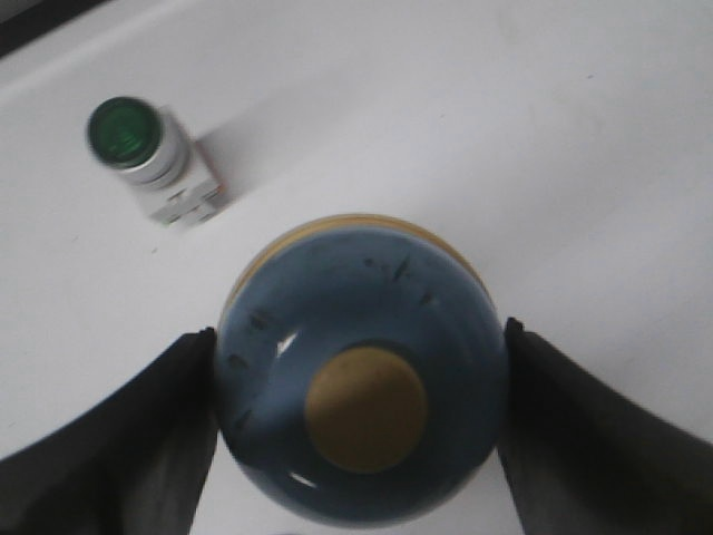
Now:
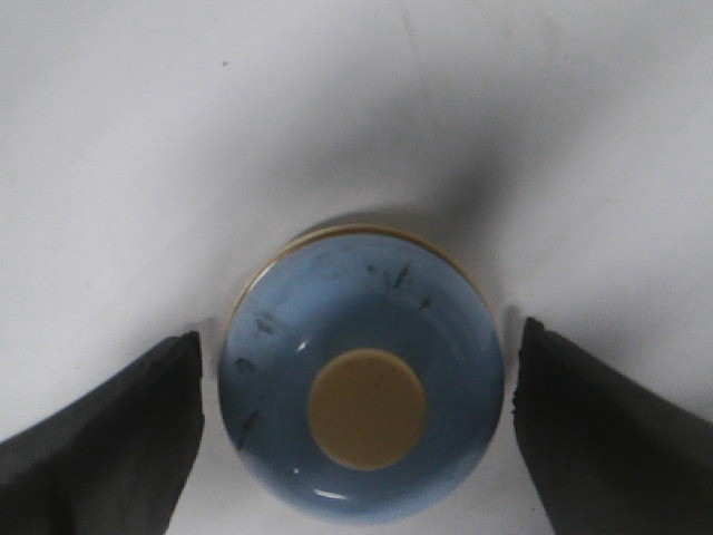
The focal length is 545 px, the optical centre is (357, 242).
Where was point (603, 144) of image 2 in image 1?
[614, 175]
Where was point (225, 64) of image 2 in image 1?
[438, 114]
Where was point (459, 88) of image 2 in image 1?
[548, 140]
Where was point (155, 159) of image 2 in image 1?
[400, 152]
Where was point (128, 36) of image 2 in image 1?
[396, 96]
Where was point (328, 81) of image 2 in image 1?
[486, 128]
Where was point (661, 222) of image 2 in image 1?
[640, 215]
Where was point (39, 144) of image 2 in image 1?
[347, 137]
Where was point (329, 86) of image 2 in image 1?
[486, 130]
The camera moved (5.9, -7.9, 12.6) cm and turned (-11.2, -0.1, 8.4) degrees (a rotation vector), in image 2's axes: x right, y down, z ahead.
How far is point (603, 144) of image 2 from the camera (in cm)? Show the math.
Same point in image 1: (614, 175)
Lens distortion: small
Without the rotation = (614, 175) rotated by (11.2, 0.1, -8.4) degrees = (607, 23)
Shift in y = 23 - 144 = -121 px
Pixels from centre = 23 - 242 = -219 px
Depth = (focal length × move down - pixels from centre × move ahead) / shift = (545 × (-7.9) - (-219) × 12.6) / (-121) = (-4305.5 - (-2759.4)) / (-121) = -1546.1 / (-121) = 12.8 cm
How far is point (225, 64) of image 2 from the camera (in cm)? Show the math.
Same point in image 1: (438, 114)
Lens distortion: small
Without the rotation = (438, 114) rotated by (11.2, 0.1, -8.4) degrees = (416, -17)
Shift in x = 416 - 225 = 191 px
Pixels from centre = 416 - 357 = 59 px
Depth = (focal length × move right - pixels from centre × move ahead) / shift = (545 × 5.9 - 59 × 12.6) / 191 = (3215.5 - 743.4) / 191 = 2472.1 / 191 = 12.9 cm
